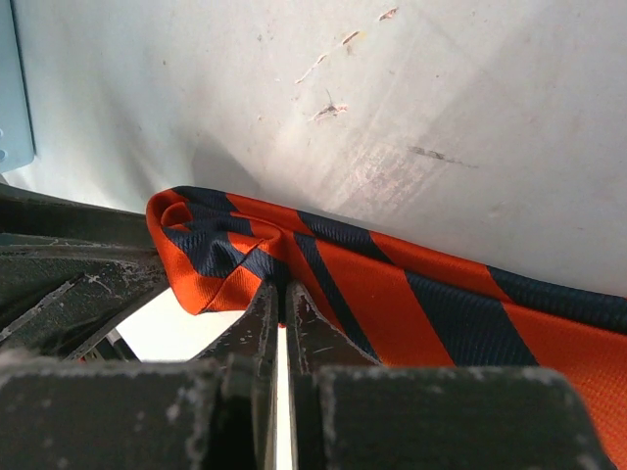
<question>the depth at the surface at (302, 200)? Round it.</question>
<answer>5in</answer>
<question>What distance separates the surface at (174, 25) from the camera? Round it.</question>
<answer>6in</answer>
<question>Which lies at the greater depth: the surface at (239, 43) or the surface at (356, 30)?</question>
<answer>the surface at (239, 43)</answer>
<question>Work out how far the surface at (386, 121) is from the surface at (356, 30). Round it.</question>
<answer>1in</answer>
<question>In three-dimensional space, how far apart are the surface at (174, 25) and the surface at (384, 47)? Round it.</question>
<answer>3in</answer>
